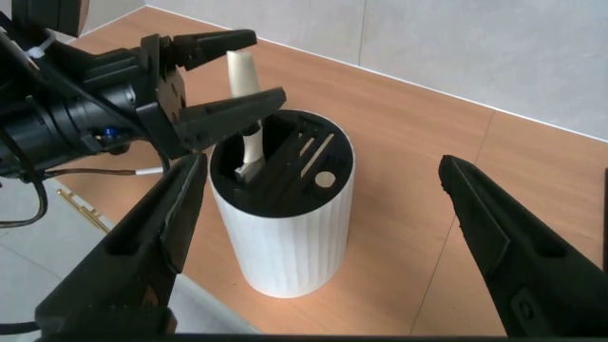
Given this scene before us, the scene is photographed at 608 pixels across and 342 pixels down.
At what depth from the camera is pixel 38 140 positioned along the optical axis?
233 millimetres

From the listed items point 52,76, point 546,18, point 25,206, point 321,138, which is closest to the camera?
point 52,76

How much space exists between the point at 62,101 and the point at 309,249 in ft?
0.80

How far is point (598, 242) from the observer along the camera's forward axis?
452mm

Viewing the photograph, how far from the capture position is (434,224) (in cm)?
48.7

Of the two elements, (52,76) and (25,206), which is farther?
(25,206)

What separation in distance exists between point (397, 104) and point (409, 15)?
0.594 ft

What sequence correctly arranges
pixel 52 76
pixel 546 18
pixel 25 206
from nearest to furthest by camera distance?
pixel 52 76 < pixel 546 18 < pixel 25 206

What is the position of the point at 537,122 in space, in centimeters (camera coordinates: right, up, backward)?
(46.8, 9.4, -61.1)

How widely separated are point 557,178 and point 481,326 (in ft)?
1.03

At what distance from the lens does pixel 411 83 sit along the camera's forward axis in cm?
73.1

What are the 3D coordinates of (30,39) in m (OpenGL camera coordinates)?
(-0.178, 0.085, -0.202)

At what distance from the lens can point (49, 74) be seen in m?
0.21

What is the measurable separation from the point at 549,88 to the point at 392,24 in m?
0.33

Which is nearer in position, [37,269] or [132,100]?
[132,100]

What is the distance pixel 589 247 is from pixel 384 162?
1.054 ft

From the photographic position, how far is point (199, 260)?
1.543 feet

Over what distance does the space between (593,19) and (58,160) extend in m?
0.73

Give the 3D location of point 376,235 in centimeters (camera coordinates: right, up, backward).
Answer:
(11.5, -10.2, -48.0)

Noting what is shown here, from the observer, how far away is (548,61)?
21.76 inches

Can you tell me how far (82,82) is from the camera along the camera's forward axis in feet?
0.73

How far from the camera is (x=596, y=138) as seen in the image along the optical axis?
581 millimetres

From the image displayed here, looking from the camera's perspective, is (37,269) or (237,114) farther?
(37,269)
